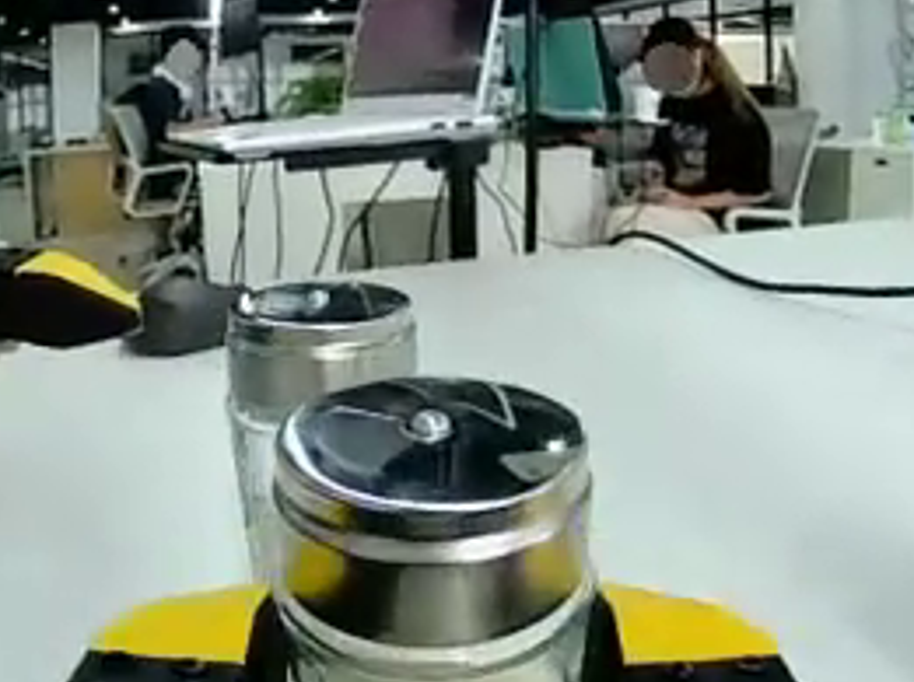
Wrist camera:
Does the metal cap at <428, 491> stretch wider than 0.02 m? (yes/no) Answer: yes
Between the bottle at <435, 585> and the laptop at <421, 54>, which is further from where the shot was taken? Answer: The laptop is deeper.
